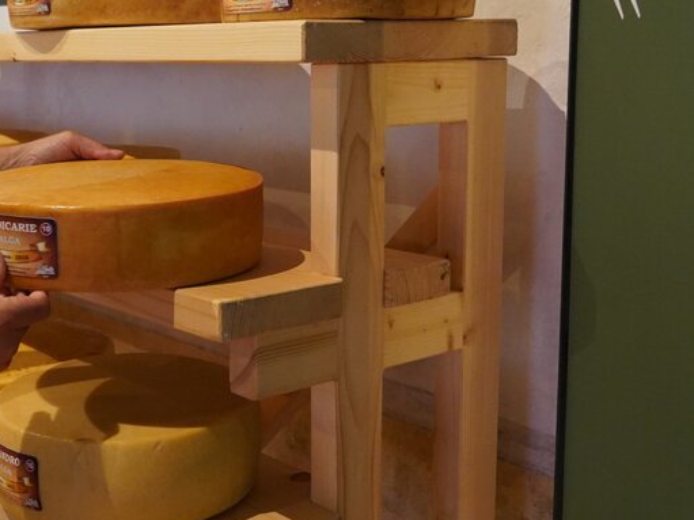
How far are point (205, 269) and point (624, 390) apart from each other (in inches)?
20.6

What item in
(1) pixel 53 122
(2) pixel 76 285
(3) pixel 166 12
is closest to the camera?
(2) pixel 76 285

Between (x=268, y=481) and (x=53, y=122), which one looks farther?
(x=53, y=122)

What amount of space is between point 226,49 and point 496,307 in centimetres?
49

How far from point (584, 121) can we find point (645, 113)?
0.25 ft

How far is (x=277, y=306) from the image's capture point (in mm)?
1115

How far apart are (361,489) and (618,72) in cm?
55

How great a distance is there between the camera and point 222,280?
116 centimetres

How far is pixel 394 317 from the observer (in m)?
1.28

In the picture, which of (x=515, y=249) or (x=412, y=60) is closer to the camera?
(x=412, y=60)

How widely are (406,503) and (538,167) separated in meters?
0.54

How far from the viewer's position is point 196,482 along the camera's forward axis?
4.02ft

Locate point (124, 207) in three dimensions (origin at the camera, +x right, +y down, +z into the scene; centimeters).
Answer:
(-22, -5, 108)

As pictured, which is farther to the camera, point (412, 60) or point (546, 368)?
point (546, 368)

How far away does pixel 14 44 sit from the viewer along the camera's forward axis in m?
1.43

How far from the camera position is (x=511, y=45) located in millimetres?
1320

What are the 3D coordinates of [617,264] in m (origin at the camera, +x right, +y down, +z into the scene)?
(0.31, 0.00, 1.32)

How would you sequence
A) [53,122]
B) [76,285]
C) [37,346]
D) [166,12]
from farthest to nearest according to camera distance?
[53,122] → [37,346] → [166,12] → [76,285]

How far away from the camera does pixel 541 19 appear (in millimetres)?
1399

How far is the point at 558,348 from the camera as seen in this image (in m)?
1.44

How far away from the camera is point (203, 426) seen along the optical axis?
1.23 metres

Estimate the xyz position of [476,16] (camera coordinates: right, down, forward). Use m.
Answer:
(0.17, -0.32, 1.47)

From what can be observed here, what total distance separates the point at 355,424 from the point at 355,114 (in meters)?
0.36
